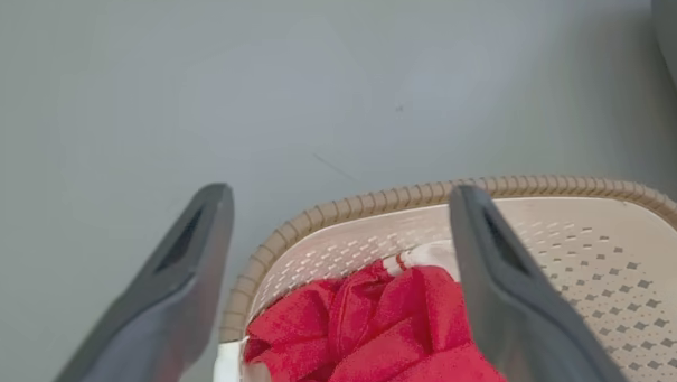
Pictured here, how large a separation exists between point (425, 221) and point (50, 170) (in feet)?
0.823

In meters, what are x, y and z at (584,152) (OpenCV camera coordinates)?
(0.224, -0.035, 0.502)

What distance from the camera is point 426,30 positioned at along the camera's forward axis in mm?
494

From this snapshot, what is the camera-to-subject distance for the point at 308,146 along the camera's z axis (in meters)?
0.424

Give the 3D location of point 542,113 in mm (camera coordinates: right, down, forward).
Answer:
(186, -71, 503)

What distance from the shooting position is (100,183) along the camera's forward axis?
0.370 meters

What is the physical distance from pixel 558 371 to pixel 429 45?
44.8 cm

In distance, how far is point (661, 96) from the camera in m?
0.554

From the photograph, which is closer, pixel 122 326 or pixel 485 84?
pixel 122 326

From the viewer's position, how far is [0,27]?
381 mm

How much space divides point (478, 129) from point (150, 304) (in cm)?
42.8

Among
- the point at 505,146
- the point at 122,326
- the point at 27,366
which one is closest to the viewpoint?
the point at 122,326

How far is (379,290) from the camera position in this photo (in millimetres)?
349

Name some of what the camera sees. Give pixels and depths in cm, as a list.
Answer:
- garment [391, 346]: 32.3 cm
- basket [557, 185]: 30.8 cm

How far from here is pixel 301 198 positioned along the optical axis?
409mm

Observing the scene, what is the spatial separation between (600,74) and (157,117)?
1.378 ft

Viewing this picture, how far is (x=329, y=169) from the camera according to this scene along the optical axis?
42.3 cm

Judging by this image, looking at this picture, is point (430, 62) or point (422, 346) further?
point (430, 62)
